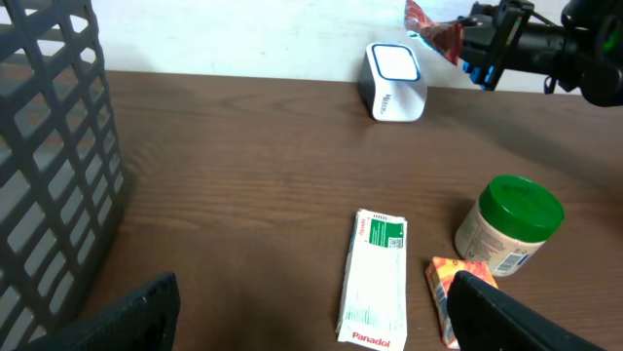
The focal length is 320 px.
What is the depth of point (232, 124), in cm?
47.0
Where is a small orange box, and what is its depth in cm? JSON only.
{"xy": [444, 267], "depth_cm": 28.7}
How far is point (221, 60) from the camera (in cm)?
57.1
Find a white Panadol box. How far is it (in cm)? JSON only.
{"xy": [373, 310], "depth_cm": 25.5}
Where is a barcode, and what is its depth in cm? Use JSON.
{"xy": [394, 242], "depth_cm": 31.1}
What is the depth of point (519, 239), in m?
0.274
